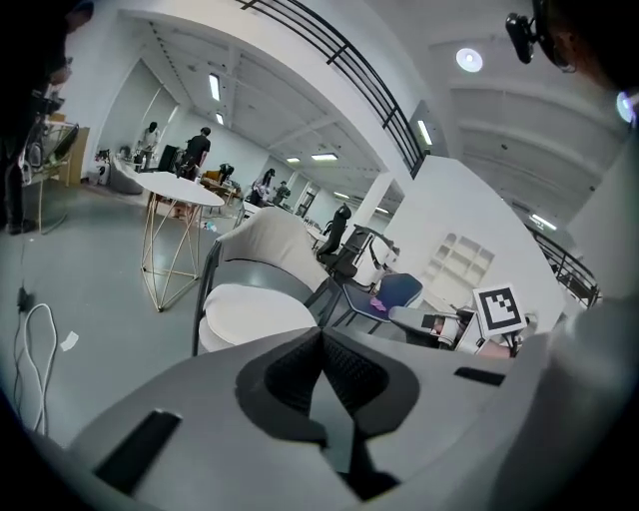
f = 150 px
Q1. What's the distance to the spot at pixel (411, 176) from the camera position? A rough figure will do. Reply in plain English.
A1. The camera is 3.1 m from the spot at pixel (411, 176).

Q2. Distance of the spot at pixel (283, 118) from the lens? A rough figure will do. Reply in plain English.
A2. The depth is 2.8 m.

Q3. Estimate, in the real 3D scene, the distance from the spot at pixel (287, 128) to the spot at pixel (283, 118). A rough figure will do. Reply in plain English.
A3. Estimated: 0.4 m.

